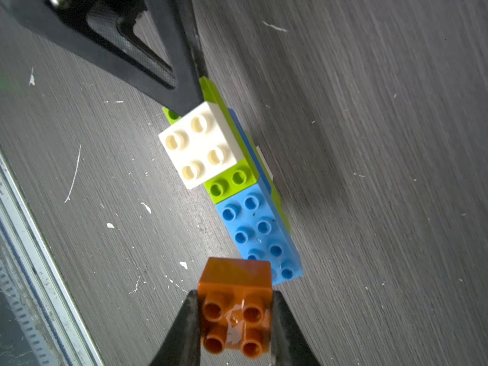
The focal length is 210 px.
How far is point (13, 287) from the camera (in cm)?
31.3
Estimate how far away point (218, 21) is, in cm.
18.6
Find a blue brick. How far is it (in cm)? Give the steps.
Location: (249, 214)
Edge pixels: (238, 192), (282, 281)
Size in the image = √((282 - 238)² + (281 - 192)²) = 99 px
True size ≈ 5.8 cm
Depth = focal length × true size / size in the image = 210 × 5.8 / 99 = 12.3 cm
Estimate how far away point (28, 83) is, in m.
0.25
